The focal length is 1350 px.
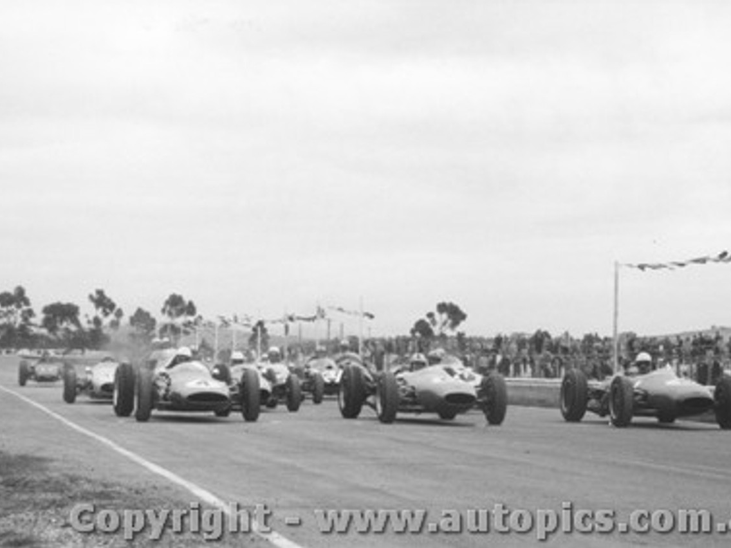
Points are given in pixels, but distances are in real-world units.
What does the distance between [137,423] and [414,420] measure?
19.4ft

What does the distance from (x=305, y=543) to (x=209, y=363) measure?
2135 centimetres

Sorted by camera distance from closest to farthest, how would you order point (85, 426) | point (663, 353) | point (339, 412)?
point (85, 426), point (339, 412), point (663, 353)

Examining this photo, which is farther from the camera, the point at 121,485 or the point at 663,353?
the point at 663,353

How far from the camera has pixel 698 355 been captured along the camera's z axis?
38.8 meters

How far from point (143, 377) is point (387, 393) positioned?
15.6 ft

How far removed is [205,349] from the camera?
223 ft

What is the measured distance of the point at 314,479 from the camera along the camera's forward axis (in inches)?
560

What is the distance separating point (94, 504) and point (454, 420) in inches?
682

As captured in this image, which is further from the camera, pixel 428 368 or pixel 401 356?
pixel 401 356

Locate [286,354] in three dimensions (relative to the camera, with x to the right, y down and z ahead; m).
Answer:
(-4.05, 4.12, 68.68)

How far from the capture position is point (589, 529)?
10486mm

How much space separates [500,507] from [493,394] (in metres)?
14.7

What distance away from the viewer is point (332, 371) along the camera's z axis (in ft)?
138

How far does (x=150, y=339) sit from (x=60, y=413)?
45.3ft

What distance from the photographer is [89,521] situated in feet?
34.2

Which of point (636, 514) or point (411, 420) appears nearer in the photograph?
point (636, 514)

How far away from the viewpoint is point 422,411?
88.7 ft

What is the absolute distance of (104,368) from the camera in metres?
37.7

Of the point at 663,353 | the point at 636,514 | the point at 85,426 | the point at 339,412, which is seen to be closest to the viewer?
the point at 636,514

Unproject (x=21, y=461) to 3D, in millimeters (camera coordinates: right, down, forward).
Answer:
(-4044, 2206, 15889)

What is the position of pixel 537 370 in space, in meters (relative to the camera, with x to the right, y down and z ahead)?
(6.37, 3.58, 49.77)

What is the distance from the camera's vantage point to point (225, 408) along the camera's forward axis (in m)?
27.0
